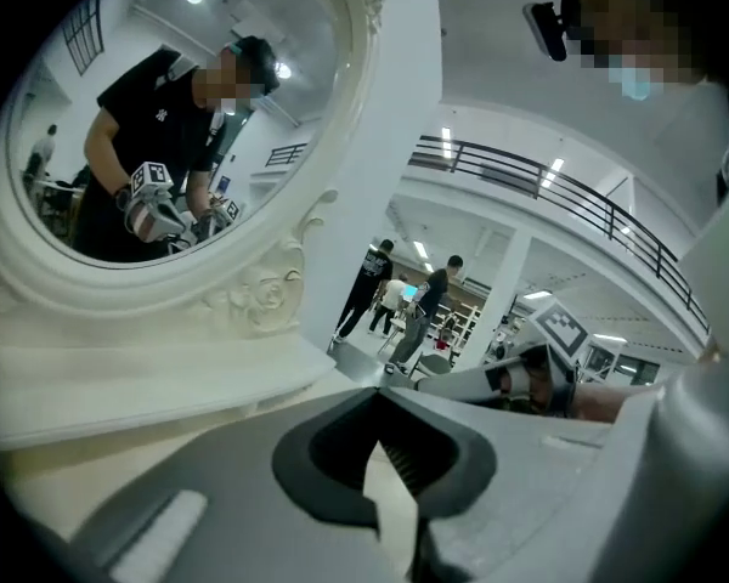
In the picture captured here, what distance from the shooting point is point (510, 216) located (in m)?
1.790

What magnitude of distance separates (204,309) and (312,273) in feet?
0.890

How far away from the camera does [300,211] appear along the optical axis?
28.9 centimetres

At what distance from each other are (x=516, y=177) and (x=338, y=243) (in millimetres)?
3030

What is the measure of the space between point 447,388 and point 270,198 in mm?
349

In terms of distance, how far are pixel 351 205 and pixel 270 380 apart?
0.456m

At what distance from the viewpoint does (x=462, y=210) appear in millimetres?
2103

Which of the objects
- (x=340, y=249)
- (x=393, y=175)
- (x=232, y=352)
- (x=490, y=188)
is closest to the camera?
(x=232, y=352)

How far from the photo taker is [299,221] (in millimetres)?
302

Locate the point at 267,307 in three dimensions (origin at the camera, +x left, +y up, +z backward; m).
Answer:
(0.168, -0.028, -0.300)

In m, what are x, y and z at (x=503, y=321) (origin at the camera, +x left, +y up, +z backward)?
(-1.632, -0.347, -1.811)

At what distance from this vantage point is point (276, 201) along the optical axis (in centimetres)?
26.3

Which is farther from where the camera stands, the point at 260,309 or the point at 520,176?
the point at 520,176

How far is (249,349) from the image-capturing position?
287 millimetres

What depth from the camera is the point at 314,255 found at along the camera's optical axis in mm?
442

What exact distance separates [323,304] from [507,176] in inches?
121.74

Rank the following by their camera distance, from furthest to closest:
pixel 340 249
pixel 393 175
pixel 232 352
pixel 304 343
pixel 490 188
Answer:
pixel 490 188 → pixel 393 175 → pixel 340 249 → pixel 304 343 → pixel 232 352

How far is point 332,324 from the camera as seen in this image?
66.5cm

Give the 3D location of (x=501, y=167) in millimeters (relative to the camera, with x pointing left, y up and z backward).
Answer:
(-1982, 1863, -1997)

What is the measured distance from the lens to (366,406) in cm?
9.0

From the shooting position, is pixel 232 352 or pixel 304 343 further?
pixel 304 343

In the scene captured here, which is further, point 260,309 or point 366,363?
point 366,363

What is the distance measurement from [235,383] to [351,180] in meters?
0.492
